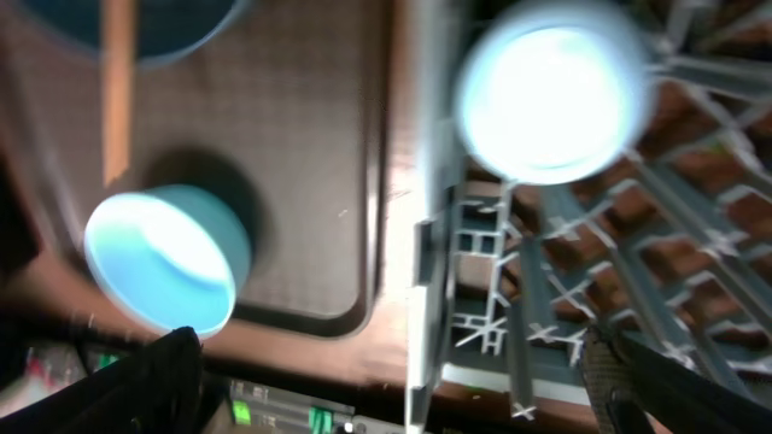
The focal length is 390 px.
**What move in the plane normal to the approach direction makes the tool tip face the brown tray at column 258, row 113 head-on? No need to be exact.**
3 in left, 1 in up

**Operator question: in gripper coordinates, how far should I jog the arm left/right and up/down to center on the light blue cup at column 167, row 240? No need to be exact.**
7 in left, 3 in down

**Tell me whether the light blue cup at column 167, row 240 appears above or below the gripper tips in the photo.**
above

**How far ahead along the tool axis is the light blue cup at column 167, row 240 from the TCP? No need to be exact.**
8 in

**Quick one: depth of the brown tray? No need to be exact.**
10 in

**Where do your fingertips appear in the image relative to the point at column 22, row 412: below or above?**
above

